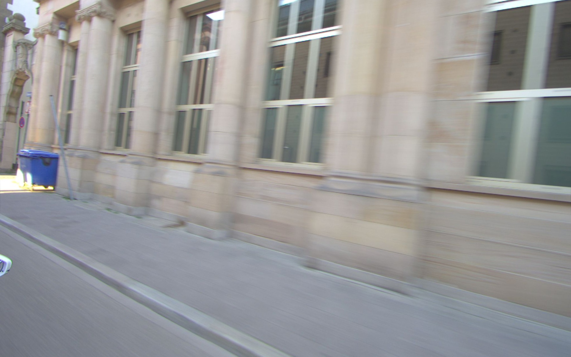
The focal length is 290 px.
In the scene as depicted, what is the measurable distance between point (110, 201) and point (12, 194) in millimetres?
3495

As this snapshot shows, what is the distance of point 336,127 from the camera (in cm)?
487

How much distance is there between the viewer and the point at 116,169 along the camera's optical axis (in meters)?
8.87

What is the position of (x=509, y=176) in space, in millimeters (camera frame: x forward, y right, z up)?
(4156, 3153, 137)

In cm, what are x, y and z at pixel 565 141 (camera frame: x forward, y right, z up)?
(1298, 1234, 194)

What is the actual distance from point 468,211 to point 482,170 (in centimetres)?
71

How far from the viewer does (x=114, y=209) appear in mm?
7936

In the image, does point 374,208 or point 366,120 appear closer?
point 374,208

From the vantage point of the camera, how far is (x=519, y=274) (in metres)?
3.69

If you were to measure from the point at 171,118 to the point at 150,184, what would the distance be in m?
1.80

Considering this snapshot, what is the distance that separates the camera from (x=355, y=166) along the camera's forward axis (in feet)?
15.0

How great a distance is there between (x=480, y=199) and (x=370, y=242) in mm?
1584

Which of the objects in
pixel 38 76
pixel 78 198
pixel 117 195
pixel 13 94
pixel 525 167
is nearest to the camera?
pixel 525 167

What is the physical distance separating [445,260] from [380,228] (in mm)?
967

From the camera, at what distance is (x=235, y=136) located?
6243mm

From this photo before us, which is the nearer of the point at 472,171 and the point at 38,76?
the point at 472,171

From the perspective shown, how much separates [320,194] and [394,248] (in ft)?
4.44

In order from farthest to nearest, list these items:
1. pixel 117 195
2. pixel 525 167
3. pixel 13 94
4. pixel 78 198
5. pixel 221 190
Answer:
pixel 13 94 → pixel 78 198 → pixel 117 195 → pixel 221 190 → pixel 525 167

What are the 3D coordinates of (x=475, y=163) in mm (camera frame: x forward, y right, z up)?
(4354, 2802, 327)

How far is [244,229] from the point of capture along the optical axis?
6039mm

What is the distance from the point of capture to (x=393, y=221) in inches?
162

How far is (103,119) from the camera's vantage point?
9.59 metres

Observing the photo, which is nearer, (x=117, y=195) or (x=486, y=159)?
(x=486, y=159)
